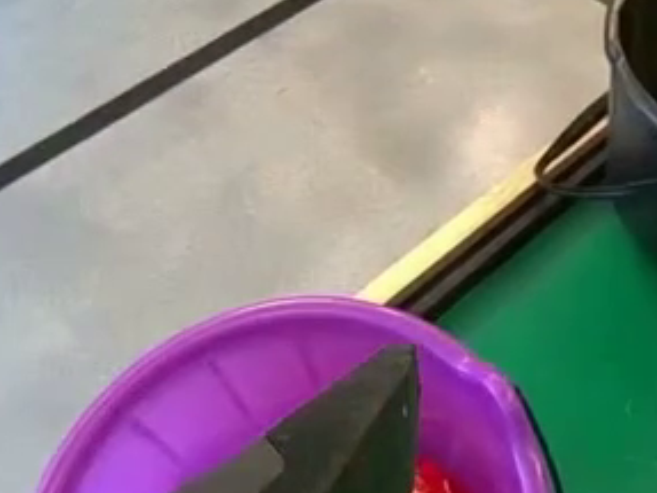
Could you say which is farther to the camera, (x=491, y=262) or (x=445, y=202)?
(x=445, y=202)

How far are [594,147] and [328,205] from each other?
3.764 ft

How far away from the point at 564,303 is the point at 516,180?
3.34 inches

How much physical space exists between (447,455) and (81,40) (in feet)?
6.39

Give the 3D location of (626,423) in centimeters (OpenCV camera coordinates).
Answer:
(15.1, 9.1, 35.7)

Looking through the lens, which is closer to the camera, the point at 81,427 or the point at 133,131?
the point at 81,427

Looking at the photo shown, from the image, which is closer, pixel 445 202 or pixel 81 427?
pixel 81 427

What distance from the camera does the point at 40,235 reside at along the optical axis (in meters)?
1.68

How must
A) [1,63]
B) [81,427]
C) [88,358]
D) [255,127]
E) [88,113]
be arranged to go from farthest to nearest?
[1,63] > [88,113] > [255,127] > [88,358] > [81,427]

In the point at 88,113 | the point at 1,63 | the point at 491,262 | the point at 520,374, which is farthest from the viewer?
the point at 1,63

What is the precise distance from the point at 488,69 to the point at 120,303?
3.100 feet

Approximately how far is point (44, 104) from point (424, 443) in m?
1.79

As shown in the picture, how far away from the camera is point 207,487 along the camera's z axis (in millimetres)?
67

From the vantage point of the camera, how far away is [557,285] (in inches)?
16.08

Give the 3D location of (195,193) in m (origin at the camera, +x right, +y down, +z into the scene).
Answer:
(-0.268, -0.111, 1.661)

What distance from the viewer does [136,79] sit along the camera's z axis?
6.261 feet

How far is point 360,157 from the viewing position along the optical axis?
1632 mm

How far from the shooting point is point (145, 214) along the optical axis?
1658 millimetres

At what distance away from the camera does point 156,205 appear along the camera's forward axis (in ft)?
5.46

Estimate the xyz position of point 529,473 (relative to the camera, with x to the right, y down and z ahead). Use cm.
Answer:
(6.3, 7.2, 22.6)

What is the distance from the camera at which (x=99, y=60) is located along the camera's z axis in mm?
1972

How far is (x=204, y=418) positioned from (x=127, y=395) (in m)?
0.04

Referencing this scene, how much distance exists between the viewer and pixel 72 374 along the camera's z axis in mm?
1472
